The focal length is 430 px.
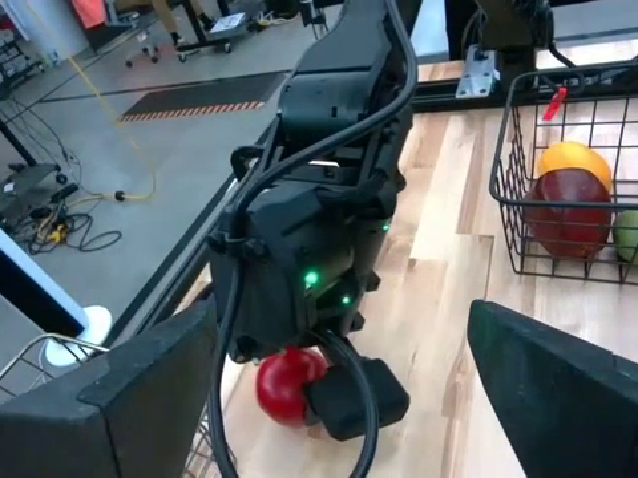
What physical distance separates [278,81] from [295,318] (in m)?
3.306

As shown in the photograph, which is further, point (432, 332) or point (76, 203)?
point (76, 203)

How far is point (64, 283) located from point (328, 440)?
87.55 inches

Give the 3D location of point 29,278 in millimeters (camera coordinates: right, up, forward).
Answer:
(-1038, -140, 1499)

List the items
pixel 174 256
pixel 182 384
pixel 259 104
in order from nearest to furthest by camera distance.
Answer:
pixel 182 384 < pixel 174 256 < pixel 259 104

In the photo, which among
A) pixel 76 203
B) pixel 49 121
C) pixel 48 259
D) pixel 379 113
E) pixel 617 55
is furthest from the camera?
pixel 49 121

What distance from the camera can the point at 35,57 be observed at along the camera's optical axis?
535.1 centimetres

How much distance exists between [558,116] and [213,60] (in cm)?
398.7

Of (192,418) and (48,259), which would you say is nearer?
(192,418)

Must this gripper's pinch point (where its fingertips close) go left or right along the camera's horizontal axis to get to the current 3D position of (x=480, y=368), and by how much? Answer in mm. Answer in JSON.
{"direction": "right", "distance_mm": 31}

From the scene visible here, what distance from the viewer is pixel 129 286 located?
200.1 centimetres

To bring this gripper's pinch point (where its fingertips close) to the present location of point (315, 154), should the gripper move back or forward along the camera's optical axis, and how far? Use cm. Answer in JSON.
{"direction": "forward", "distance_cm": 12.5}

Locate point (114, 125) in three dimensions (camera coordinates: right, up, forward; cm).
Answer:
(-172.2, 95.9, 356.9)

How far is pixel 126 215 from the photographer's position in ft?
8.117

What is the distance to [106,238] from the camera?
2.366 meters

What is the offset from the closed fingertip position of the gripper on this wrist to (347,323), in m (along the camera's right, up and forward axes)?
(0.013, -0.039, 0.195)

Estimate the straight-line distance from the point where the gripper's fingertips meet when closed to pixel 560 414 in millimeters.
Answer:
51

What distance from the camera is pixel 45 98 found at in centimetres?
472.5

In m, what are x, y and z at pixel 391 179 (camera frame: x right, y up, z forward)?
(0.042, 0.035, 0.255)

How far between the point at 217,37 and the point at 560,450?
4734 millimetres

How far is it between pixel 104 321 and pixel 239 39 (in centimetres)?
340.8

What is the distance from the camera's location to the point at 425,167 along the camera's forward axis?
61.3 cm

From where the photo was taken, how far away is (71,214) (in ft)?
8.796

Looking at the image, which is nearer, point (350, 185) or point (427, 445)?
point (350, 185)

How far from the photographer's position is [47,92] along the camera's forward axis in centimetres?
486.7

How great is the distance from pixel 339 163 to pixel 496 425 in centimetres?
25.2

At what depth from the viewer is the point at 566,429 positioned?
0.240ft
